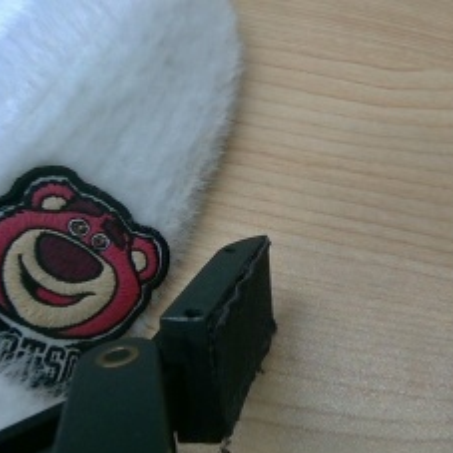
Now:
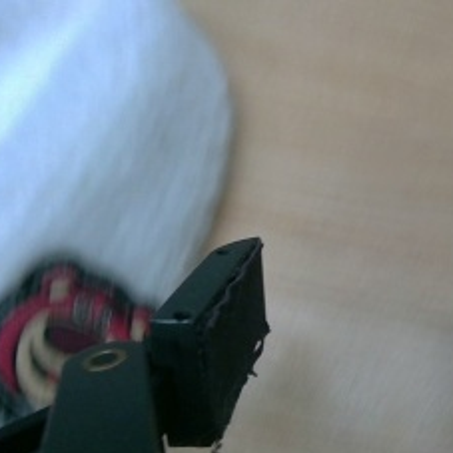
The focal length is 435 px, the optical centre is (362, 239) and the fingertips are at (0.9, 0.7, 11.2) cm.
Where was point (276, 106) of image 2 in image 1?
[286, 49]
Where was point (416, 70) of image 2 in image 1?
[431, 19]
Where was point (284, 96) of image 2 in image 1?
[295, 39]
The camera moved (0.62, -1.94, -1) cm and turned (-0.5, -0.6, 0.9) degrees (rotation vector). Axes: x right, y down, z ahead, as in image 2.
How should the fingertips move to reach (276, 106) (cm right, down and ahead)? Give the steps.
In image 1: (286, 49)
Lens distortion: small
Corrected for the turn = (286, 49) rotated by (0.5, 0.6, -0.9) degrees = (287, 46)
Shift in y = 46 - 106 = -60 px
Pixels from centre = 46 - 239 = -193 px
Depth = (focal length * move down - pixels from centre * move ahead) / shift = (435 * (-1.94) - (-193) * (-1)) / (-60) = (-843.9 - 193) / (-60) = -1036.9 / (-60) = 17.3 cm
Right of the camera = (x - centre x) * depth / focal length = (276 - 362) * 17.3 / 435 = -3.4 cm
Down from the camera = (y - centre y) * depth / focal length = (106 - 239) * 17.3 / 435 = -5.3 cm
From the fingertips = (right, down, depth) - fingertips = (-3.4, -5.3, 17.3) - (0.9, 0.7, 11.2) = (-4.3, -6.0, 6.1) cm
Between the fingers? no
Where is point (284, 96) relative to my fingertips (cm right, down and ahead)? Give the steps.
In image 1: (295, 39)
Lens distortion: small
Corrected for the turn = (295, 39) rotated by (0.5, 0.6, -0.9) degrees = (296, 36)
Shift in y = 36 - 96 = -60 px
Pixels from centre = 36 - 239 = -203 px
Depth = (focal length * move down - pixels from centre * move ahead) / shift = (435 * (-1.94) - (-203) * (-1)) / (-60) = (-843.9 - 203) / (-60) = -1046.9 / (-60) = 17.4 cm
Right of the camera = (x - centre x) * depth / focal length = (284 - 362) * 17.4 / 435 = -3.1 cm
Down from the camera = (y - centre y) * depth / focal length = (96 - 239) * 17.4 / 435 = -5.7 cm
From the fingertips = (right, down, depth) - fingertips = (-3.1, -5.7, 17.4) - (0.9, 0.7, 11.2) = (-4.0, -6.4, 6.2) cm
Between the fingers? no
